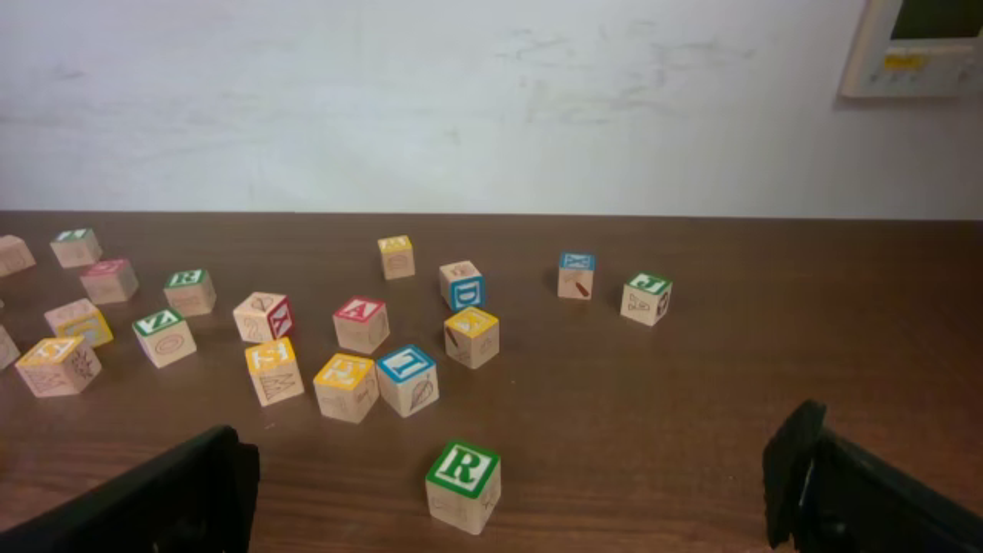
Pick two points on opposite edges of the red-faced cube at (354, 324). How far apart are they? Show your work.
Actual size ≈ 4.1 cm
Endpoints: (335, 324), (387, 324)
Size in the image = 387 − 335 = 52 px
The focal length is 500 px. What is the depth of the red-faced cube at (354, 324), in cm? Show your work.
Distance = focal length × actual size / size in the image = 500 × 4.1 / 52 = 39.4 cm
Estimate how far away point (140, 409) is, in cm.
34.5
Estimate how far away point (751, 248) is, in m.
0.534
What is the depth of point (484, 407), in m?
0.340
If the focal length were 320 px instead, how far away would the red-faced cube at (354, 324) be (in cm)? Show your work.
Distance = focal length × actual size / size in the image = 320 × 4.1 / 52 = 25.2 cm
